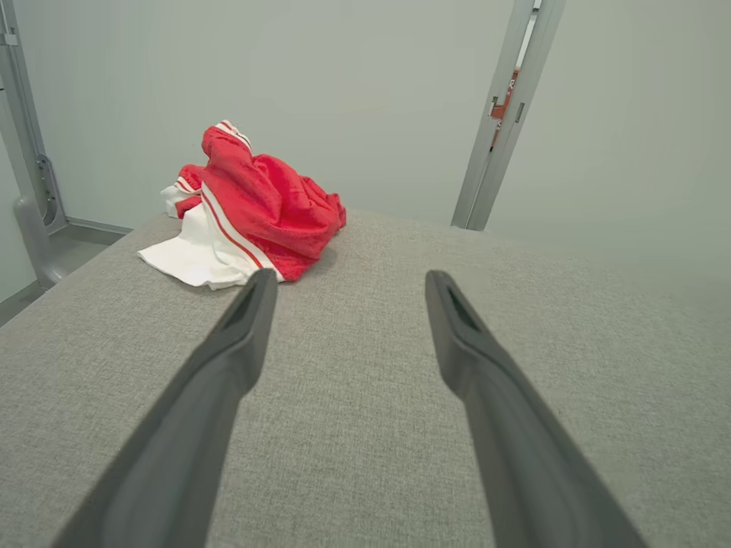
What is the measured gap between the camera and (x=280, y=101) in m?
0.715

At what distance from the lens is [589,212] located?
30.39 inches

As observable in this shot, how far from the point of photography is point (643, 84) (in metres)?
0.647

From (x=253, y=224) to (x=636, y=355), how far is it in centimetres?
33.1

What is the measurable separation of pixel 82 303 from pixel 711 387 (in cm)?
49.2

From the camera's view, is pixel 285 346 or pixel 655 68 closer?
pixel 285 346

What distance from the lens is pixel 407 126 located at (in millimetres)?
720

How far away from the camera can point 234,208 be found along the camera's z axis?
1.050 ft

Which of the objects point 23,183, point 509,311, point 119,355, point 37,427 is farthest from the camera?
point 23,183

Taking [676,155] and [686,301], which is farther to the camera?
[676,155]

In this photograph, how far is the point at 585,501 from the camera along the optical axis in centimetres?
5.4

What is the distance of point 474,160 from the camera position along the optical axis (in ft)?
2.434

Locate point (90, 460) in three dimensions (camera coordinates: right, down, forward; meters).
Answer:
(-0.143, 0.098, 0.182)

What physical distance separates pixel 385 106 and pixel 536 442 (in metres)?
0.731

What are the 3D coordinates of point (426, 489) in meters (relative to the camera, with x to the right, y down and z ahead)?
(0.032, 0.114, 0.200)

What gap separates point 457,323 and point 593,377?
0.824 ft

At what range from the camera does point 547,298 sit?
1.181 feet

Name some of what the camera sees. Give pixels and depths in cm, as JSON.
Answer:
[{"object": "garment", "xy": [255, 208], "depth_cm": 32.0}]
